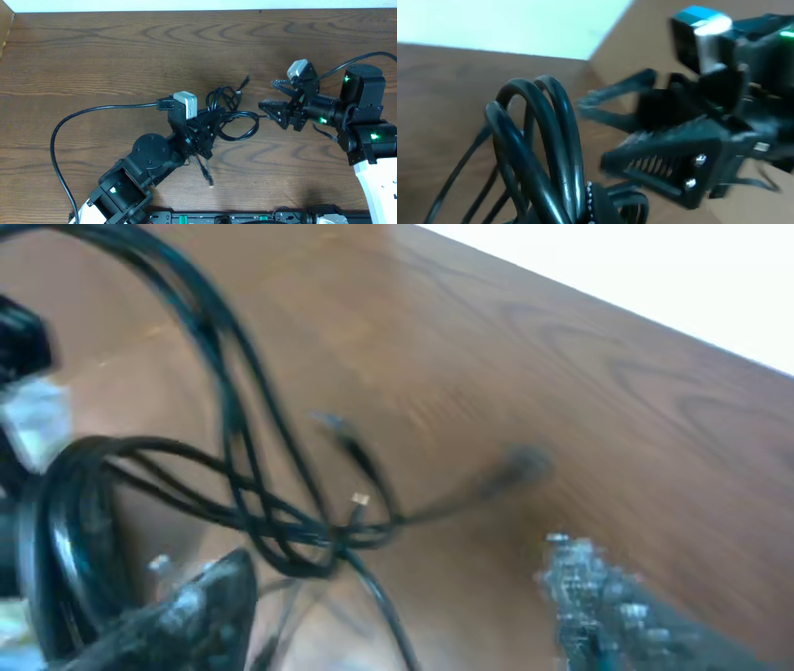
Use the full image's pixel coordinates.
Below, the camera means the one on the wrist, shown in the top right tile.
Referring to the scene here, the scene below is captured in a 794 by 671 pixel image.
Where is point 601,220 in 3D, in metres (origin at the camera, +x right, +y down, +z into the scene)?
(0.001, 0.026, 0.067)

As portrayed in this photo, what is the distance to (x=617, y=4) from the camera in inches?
37.33

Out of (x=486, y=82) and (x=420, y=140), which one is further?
(x=486, y=82)

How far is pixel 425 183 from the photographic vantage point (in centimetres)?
40.7

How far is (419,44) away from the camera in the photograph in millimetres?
596

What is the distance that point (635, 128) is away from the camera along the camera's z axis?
271 millimetres

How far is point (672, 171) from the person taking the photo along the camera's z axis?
0.192m

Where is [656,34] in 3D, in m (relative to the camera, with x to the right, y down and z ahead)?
(0.203, -0.263, 0.936)

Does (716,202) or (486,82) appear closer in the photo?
(486,82)

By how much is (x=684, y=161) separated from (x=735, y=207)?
77.6 centimetres

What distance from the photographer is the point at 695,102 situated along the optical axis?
22.4 centimetres

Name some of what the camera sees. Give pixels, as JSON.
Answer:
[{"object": "cables", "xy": [575, 171]}]

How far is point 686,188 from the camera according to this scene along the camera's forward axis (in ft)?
0.636

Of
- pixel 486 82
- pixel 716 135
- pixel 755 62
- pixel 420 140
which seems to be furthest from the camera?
pixel 486 82

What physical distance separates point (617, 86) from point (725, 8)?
721 millimetres

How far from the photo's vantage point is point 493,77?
0.678 m

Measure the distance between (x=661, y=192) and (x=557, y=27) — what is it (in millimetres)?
745

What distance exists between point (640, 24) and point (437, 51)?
25.78 inches
